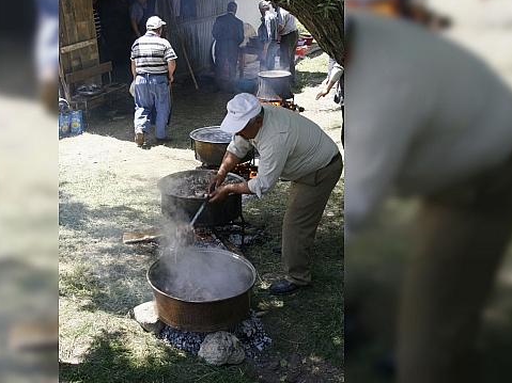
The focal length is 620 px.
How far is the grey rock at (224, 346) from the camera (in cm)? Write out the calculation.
Edge pixels: (197, 352), (245, 352)
Real size ~ 37.2 cm
Apparent size = 245 - 197 = 48 px
Depth = focal length * real size / apparent size = 620 * 37.2 / 48 = 480.5 cm
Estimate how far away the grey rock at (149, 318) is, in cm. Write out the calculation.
Edge pixels: (143, 302), (155, 335)
Real size ~ 29.7 cm
Apparent size = sqrt((155 - 143)**2 + (335 - 302)**2) = 35 px
Depth = focal length * real size / apparent size = 620 * 29.7 / 35 = 526.1 cm
